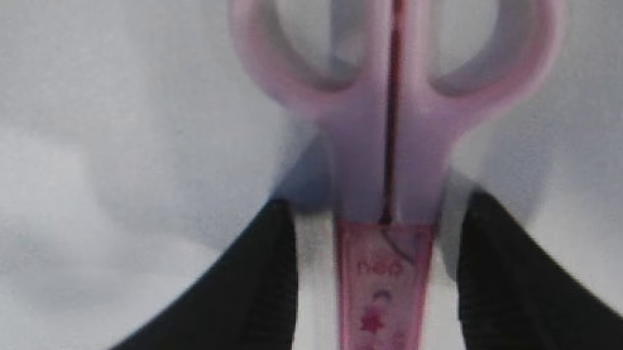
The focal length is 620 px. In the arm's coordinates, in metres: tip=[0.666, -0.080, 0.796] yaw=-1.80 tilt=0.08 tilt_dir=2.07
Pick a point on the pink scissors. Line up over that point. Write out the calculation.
Pink scissors: pixel (391, 125)
Spot straight below the gripper: (374, 216)
Offset right in the picture ≈ 0.003 m
Offset up in the picture ≈ 0.021 m
Picture right, in the arm's axes = (cos(yaw), sin(yaw)) = (cos(-1.80), sin(-1.80)) = (-0.227, -0.974)
Picture up, in the arm's axes = (-sin(yaw), cos(yaw)) = (0.974, -0.227)
Move = offset right · picture right + offset up · picture up = 0.003 · (-0.227, -0.974) + 0.021 · (0.974, -0.227) = (0.020, -0.008) m
New position = tip + move = (0.666, -0.080) + (0.020, -0.008) = (0.686, -0.088) m
Length of the move = √(0.020² + (-0.008)²) = 0.022 m
Lined up before the move (within 0.02 m)? 0.022 ≥ 0.02, so no
